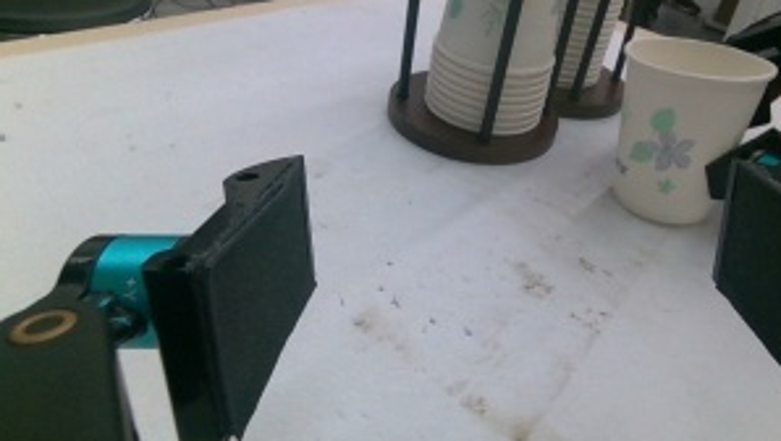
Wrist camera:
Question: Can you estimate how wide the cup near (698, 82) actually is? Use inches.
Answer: roughly 2.2 in

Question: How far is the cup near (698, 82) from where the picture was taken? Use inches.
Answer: roughly 10.3 in

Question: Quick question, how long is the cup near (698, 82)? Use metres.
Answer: roughly 0.099 m

